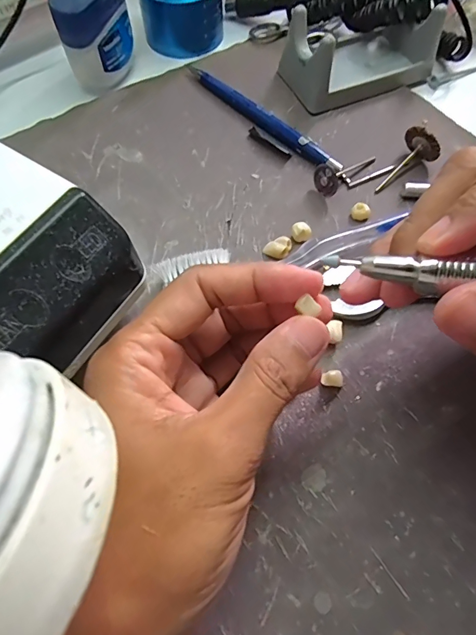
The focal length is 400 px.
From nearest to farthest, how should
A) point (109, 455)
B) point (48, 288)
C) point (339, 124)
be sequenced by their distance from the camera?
point (109, 455)
point (48, 288)
point (339, 124)

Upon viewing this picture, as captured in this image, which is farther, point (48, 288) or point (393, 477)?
point (393, 477)

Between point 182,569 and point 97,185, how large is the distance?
21.3 centimetres

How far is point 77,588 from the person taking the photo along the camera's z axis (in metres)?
0.05

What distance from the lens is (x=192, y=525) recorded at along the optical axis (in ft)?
0.34

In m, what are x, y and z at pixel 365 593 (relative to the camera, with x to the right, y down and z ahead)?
(0.049, 0.106, 0.155)

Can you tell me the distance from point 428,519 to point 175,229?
0.610ft

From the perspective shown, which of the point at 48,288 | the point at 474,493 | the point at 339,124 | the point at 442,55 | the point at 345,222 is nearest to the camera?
the point at 48,288

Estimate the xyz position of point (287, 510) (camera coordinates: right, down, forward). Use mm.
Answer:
(21, 80, 167)

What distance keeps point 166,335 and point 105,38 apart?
22.0cm

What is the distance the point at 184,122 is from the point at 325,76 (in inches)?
3.68

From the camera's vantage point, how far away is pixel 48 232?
5.75 inches

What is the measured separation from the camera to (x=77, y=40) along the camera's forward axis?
0.25 metres

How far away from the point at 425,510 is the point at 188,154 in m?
0.23

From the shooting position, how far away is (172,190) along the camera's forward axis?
9.52 inches

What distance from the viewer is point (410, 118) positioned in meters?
0.27

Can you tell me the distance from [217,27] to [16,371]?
0.33m

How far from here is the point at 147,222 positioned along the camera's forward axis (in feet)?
0.76

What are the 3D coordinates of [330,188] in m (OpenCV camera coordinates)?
(0.053, -0.074, 0.232)

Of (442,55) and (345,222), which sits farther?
(442,55)

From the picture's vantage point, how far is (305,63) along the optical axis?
256 mm

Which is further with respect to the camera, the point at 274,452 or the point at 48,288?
the point at 274,452

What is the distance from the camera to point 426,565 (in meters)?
0.16
